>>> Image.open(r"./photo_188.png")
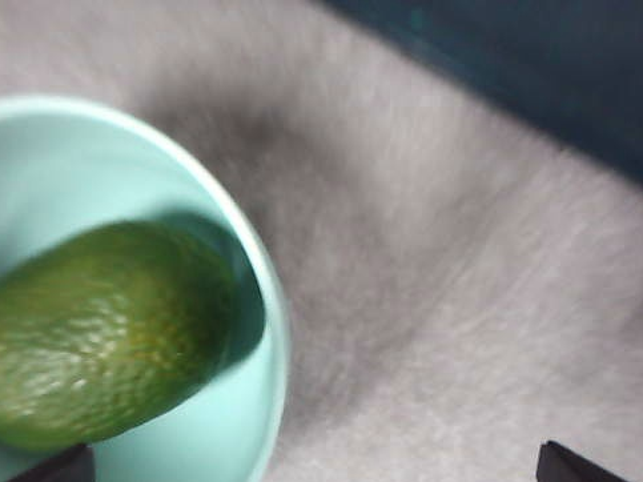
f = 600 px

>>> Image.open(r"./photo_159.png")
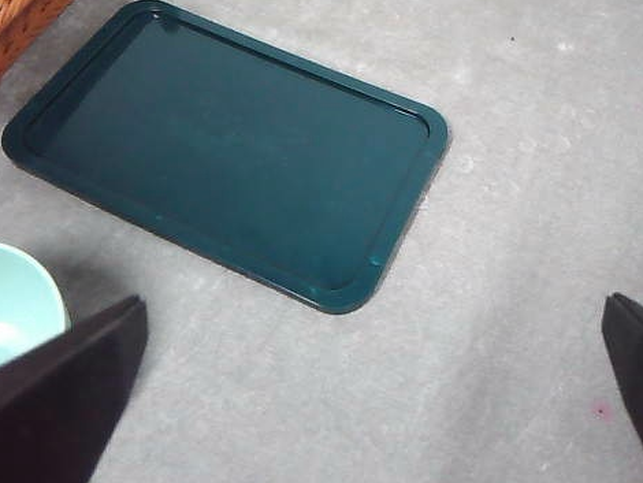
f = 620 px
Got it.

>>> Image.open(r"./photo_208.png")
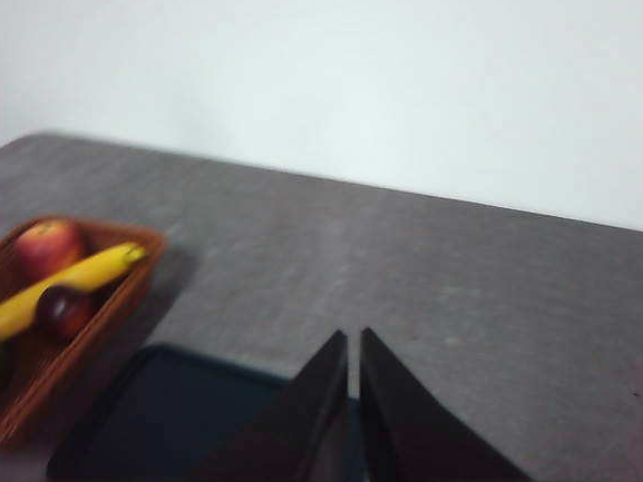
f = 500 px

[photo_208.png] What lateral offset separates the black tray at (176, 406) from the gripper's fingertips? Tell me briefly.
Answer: 7 inches left, approximately.
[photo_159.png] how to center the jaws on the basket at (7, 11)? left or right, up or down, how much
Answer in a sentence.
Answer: Move 9 inches left and 1 inch up to align with the basket at (7, 11).
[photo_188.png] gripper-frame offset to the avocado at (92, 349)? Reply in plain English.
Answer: To get to the avocado at (92, 349): 2 inches left, 1 inch up and 1 inch forward.
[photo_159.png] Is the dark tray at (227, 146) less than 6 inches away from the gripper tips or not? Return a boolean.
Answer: False
